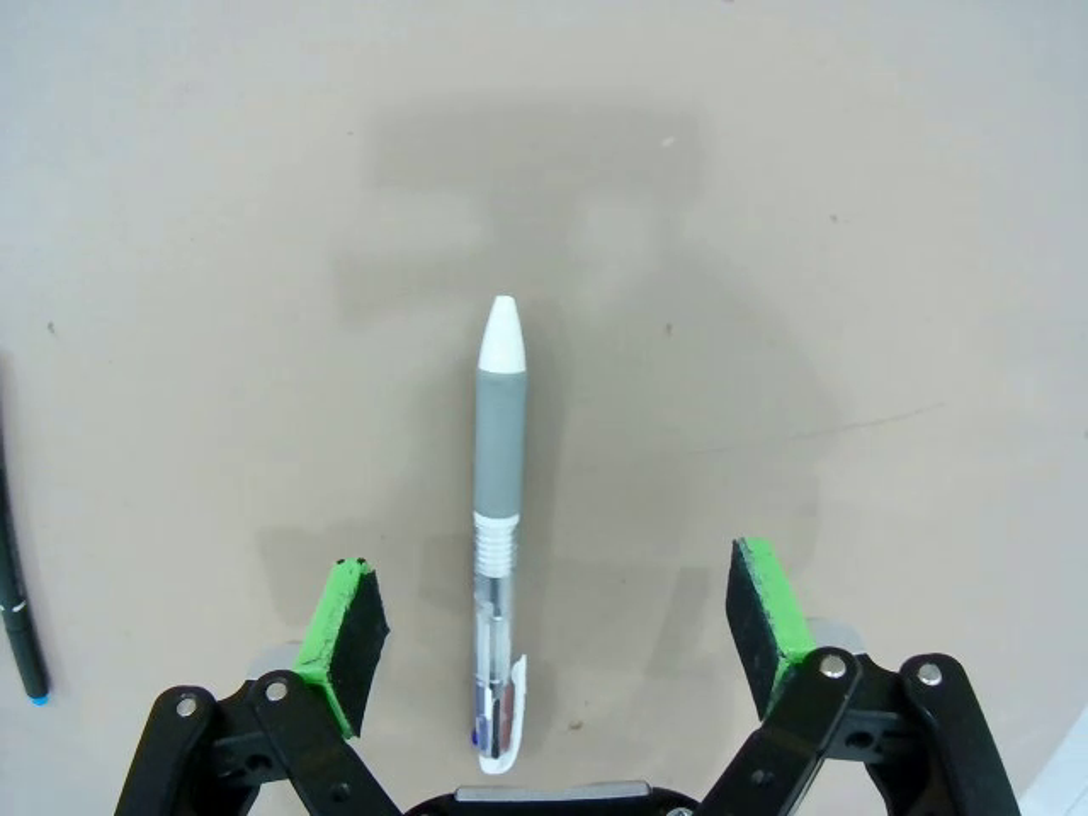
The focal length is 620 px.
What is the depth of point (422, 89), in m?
0.124
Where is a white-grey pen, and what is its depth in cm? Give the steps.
Pixel: (497, 512)
Opposite edges: (472, 536), (515, 536)
Apparent size = 515 - 472 = 43 px
Actual size ≈ 1.0 cm
Depth = focal length · actual size / apparent size = 620 · 1.0 / 43 = 14.4 cm
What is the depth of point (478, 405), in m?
0.138
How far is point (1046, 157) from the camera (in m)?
0.138
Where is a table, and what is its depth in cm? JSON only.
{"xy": [850, 238], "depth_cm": 14.2}
